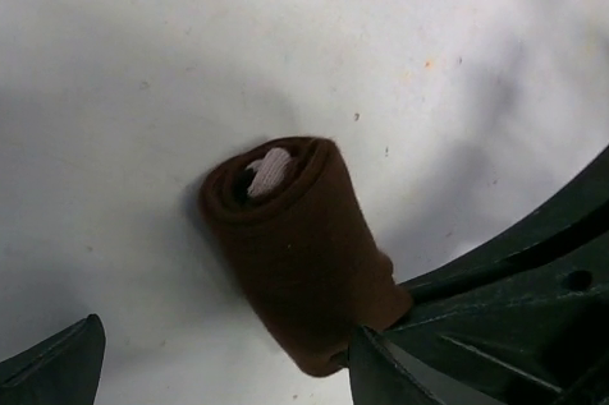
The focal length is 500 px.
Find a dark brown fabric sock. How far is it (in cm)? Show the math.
Location: (311, 270)
Edge pixels: (242, 285), (365, 223)
Size in pixels = sqrt((365 - 242)^2 + (285 - 223)^2) = 138 px
True size: about 4.4 cm
Distance = focal length * true size / size in pixels = 500 * 4.4 / 138 = 15.9 cm
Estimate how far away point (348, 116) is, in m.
0.187
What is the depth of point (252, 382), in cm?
21.2
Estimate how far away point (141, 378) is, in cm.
17.6
